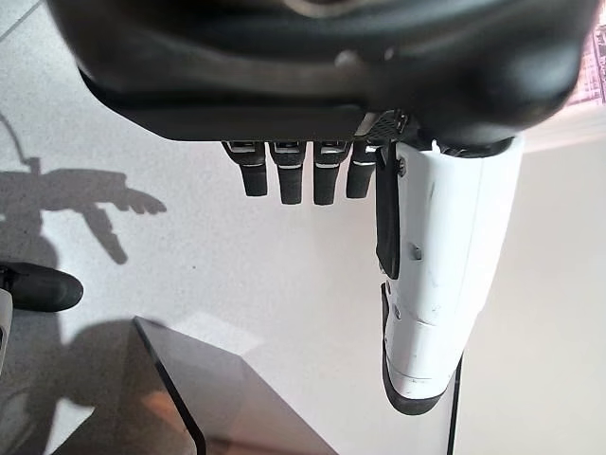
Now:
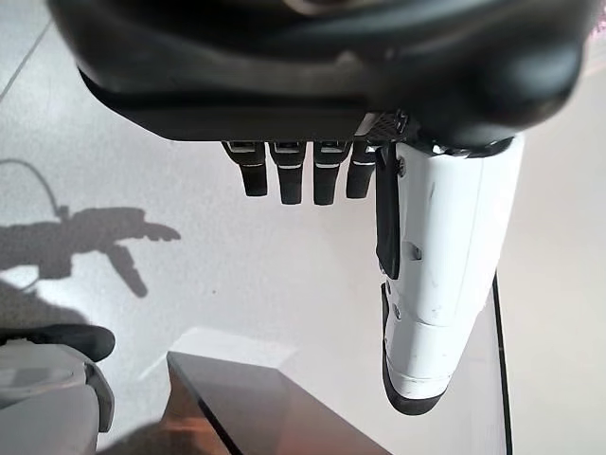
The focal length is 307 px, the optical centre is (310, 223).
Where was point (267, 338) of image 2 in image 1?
[237, 325]
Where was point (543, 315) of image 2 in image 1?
[507, 359]
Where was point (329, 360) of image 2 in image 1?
[293, 360]
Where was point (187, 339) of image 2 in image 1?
[158, 309]
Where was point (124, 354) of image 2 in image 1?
[89, 309]
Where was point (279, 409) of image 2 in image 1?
[237, 396]
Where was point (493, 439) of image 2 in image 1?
out of view
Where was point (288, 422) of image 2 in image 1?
[244, 409]
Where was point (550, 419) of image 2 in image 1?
out of view
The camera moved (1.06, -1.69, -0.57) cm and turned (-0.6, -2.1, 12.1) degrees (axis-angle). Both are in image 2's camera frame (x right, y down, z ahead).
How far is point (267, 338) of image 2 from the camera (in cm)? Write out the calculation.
In image 1: (237, 325)
Lens distortion: small
Corrected for the turn = (237, 325) rotated by (0.6, 2.1, -12.1) degrees = (271, 333)
Parallax in y = 333 − 338 = -5 px, too small to triangulate
Depth ≈ 69.9 cm
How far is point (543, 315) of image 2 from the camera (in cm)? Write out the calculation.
In image 1: (507, 359)
Lens distortion: small
Corrected for the turn = (507, 359) rotated by (0.6, 2.1, -12.1) degrees = (547, 312)
Parallax in x = 547 − 543 = 4 px, too small to triangulate
Depth ≈ 137.8 cm
